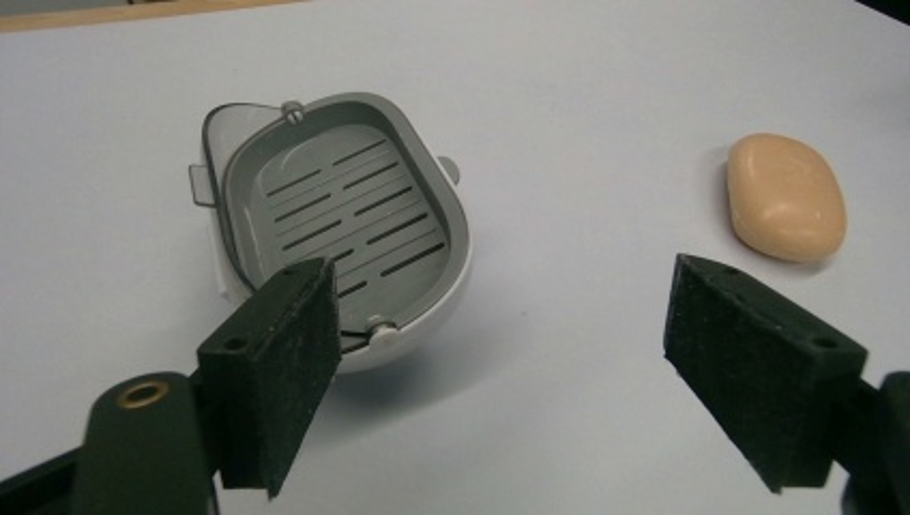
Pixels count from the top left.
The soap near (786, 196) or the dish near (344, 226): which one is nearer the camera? the dish
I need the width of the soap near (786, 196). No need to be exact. 2 in
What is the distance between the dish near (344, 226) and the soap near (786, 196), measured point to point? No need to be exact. 9 in
